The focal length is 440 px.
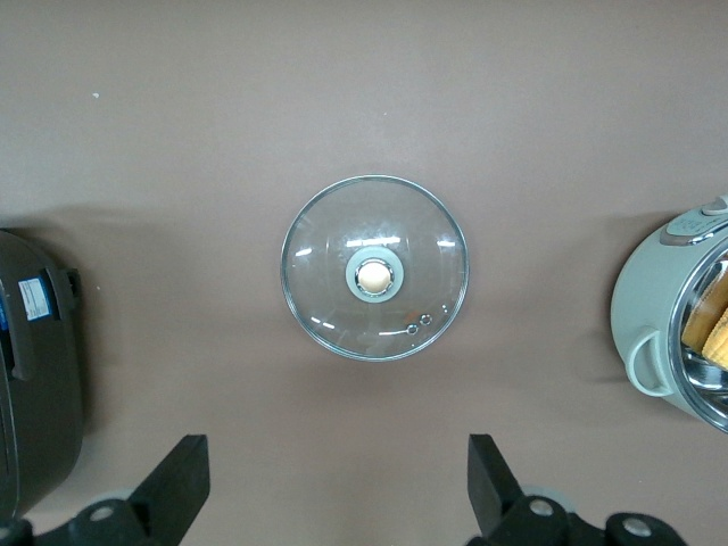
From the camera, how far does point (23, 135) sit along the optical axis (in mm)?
557

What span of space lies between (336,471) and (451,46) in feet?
1.87

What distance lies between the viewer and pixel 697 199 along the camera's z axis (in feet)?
1.77

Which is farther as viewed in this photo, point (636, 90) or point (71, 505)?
point (71, 505)

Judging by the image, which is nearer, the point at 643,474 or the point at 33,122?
the point at 33,122

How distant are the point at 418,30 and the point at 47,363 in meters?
0.58

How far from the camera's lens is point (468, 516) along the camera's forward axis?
1.997 feet

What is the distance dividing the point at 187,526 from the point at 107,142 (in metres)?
0.56

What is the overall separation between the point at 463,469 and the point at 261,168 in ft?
1.57

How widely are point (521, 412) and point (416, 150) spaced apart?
14.50 inches

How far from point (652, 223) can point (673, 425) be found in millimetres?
273

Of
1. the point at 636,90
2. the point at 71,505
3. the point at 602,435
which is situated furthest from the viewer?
the point at 71,505

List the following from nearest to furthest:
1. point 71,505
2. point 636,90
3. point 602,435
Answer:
point 636,90
point 602,435
point 71,505

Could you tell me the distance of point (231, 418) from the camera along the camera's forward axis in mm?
601

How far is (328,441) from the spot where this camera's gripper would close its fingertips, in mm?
467

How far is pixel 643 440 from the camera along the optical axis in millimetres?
585

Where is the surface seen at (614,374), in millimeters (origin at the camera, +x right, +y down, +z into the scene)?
(324, 127, 574)

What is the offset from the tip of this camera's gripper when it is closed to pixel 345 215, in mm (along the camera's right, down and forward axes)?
(-18, -141, 393)

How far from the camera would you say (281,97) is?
539mm

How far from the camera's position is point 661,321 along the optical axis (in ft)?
1.45

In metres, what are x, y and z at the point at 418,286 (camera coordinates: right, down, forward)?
(0.065, 0.010, 0.567)

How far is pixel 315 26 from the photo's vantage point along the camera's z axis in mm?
526

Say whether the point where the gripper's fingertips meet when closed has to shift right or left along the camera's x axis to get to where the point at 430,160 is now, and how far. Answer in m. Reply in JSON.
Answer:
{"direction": "right", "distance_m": 0.088}

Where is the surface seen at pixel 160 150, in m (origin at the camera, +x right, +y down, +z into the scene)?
(-0.261, -0.161, 0.553)

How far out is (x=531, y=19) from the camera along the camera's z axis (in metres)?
0.52

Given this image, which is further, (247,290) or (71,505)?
(71,505)

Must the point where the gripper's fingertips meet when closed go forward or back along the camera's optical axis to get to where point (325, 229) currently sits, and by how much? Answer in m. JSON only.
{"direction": "forward", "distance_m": 0.396}
